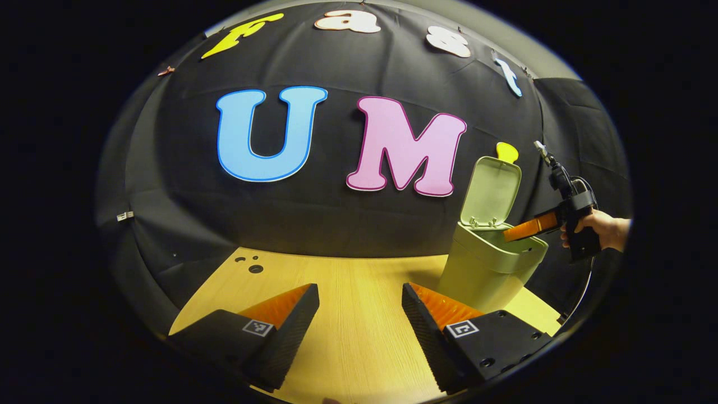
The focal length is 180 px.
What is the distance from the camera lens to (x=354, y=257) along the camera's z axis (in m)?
0.653

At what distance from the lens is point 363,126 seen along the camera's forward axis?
17.16 inches

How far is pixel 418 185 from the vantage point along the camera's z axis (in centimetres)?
54.0

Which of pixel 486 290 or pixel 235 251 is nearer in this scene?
pixel 486 290

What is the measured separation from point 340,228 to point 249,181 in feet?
1.077

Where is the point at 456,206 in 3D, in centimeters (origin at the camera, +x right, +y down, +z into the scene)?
(34.2, 0.3, 57.0)

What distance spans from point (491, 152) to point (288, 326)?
0.799m

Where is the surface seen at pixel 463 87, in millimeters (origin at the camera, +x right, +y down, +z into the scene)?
(365, -473, 419)

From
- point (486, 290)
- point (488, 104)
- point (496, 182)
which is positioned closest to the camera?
point (486, 290)

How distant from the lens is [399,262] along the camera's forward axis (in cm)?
66.3

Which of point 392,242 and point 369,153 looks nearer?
point 369,153

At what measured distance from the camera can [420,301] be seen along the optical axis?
10.3 cm

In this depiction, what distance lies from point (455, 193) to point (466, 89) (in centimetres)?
44.9

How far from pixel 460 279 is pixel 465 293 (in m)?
0.043

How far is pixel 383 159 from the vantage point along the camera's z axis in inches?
19.25

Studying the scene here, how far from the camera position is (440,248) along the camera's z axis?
685mm

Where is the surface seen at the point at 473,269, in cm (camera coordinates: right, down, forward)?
(23.5, 15.1, 29.9)

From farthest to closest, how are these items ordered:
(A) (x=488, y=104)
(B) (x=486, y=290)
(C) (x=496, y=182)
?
1. (A) (x=488, y=104)
2. (C) (x=496, y=182)
3. (B) (x=486, y=290)

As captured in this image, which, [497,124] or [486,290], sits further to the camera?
[497,124]

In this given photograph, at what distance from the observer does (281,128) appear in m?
0.386

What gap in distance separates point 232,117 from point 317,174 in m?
0.308

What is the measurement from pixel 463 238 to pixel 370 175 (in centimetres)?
31.0

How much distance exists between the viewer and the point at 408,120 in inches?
17.65
